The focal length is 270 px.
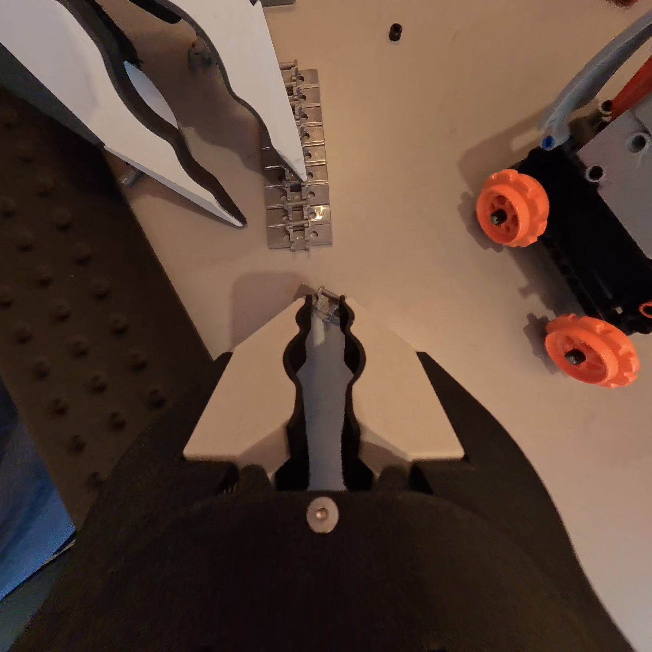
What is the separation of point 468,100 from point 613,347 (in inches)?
6.27

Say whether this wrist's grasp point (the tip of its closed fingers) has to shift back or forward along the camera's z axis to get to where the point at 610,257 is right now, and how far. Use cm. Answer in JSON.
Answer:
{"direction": "back", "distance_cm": 2.3}

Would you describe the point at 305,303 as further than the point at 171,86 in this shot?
No

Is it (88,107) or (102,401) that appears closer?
(88,107)

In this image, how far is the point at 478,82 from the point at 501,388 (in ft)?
0.607

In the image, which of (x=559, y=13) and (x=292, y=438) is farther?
(x=559, y=13)

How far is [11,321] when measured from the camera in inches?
5.71

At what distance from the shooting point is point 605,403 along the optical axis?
156 mm

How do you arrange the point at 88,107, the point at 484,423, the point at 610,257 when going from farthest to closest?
the point at 610,257
the point at 88,107
the point at 484,423

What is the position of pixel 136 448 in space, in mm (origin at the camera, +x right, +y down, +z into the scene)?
(-44, 29, 64)

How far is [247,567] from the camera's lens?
0.043 meters

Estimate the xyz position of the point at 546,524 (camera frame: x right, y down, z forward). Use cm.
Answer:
(4.2, 3.8, 5.2)

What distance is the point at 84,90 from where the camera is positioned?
99mm

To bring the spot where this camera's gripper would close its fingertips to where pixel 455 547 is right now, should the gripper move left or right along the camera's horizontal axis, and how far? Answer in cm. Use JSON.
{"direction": "right", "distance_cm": 2.1}

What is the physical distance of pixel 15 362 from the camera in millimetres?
144

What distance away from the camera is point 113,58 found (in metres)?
0.098

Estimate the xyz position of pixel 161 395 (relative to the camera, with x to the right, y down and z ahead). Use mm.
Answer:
(-85, 36, 141)

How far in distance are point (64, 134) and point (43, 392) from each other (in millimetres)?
144

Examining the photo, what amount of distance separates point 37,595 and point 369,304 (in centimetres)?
46.9

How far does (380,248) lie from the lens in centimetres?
16.4

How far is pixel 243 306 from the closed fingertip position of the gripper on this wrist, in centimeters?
5.1

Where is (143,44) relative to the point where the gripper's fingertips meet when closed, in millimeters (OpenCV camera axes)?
(-116, -163, 20)

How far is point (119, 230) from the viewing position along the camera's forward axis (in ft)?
0.505

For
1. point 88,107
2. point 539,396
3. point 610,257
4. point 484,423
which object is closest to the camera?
point 484,423

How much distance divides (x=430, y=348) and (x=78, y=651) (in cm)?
15.9

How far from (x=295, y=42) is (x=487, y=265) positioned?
182mm

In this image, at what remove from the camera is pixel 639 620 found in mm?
150
